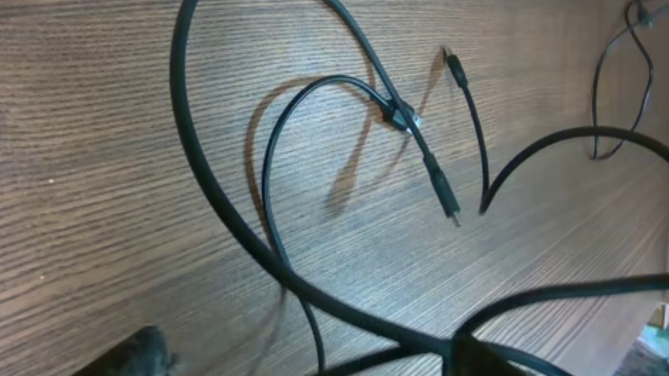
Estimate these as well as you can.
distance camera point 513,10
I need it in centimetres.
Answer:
35.4
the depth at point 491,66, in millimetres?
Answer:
341
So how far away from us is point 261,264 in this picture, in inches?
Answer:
8.3
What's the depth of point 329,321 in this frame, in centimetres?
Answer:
25.2
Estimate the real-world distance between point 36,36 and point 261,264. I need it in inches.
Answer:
4.9
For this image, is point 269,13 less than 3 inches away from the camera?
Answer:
No
